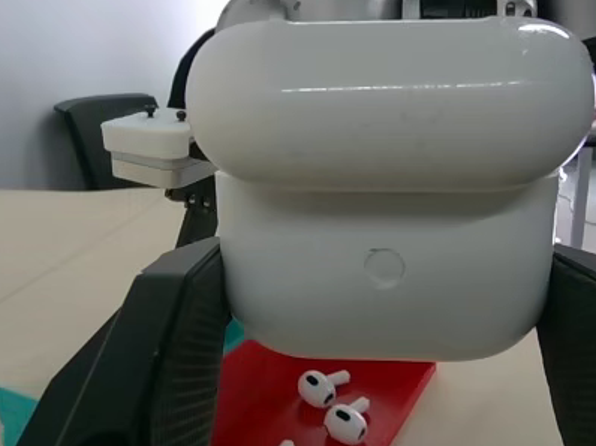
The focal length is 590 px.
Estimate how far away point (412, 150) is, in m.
0.075
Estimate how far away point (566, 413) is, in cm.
8.2
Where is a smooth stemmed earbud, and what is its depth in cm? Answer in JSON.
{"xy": [345, 422], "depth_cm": 26.2}
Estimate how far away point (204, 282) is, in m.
0.083
